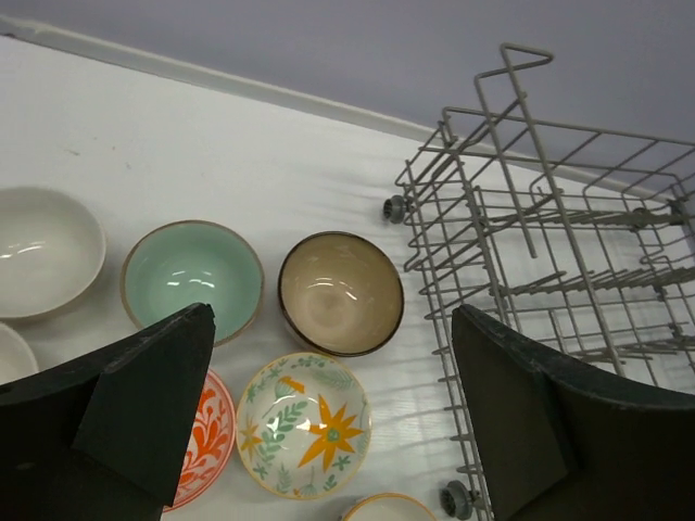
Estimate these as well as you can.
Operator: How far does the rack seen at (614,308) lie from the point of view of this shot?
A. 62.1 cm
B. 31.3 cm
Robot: A
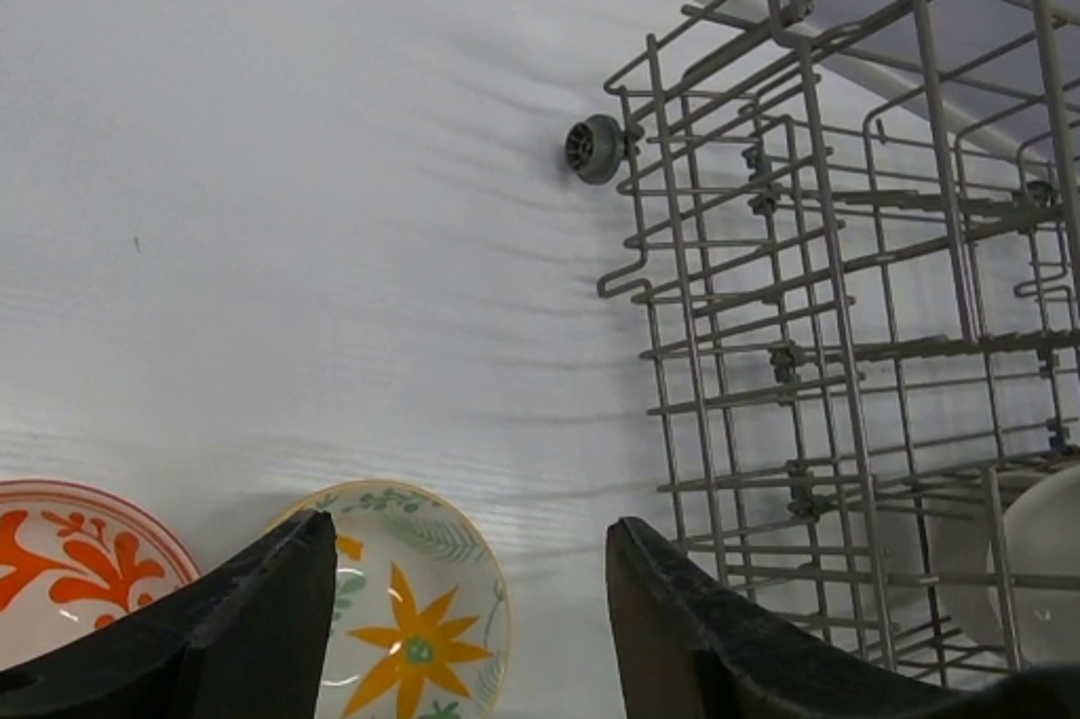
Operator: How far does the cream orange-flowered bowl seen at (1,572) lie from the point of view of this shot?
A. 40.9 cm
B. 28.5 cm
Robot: B
